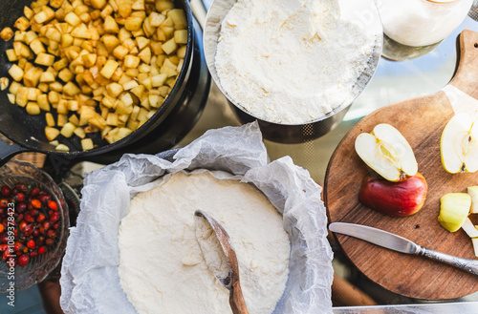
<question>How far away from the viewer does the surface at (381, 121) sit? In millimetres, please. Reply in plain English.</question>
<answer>The depth is 661 mm.</answer>
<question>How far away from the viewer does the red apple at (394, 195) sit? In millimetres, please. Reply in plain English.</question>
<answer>The depth is 636 mm.</answer>
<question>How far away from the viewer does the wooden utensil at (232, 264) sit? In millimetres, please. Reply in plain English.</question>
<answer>The depth is 573 mm.</answer>
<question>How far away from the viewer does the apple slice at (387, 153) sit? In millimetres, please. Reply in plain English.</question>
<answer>The depth is 640 mm.</answer>
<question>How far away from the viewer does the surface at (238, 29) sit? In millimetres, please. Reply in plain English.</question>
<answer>The depth is 623 mm.</answer>
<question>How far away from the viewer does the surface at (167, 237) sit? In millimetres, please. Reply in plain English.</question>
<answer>The depth is 623 mm.</answer>
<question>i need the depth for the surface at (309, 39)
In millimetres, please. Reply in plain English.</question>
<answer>Around 619 mm.</answer>
